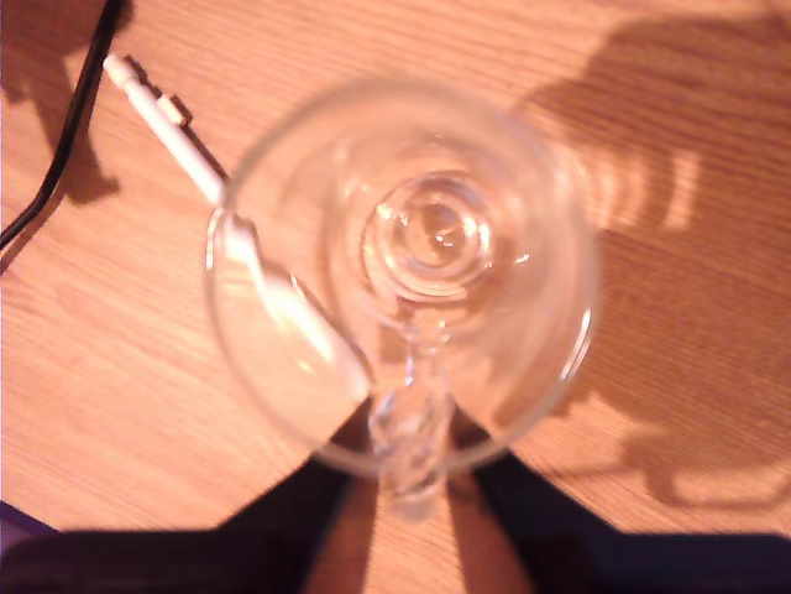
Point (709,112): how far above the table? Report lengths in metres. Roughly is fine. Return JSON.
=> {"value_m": 0.00}
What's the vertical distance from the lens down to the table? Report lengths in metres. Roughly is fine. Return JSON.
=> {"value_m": 0.20}
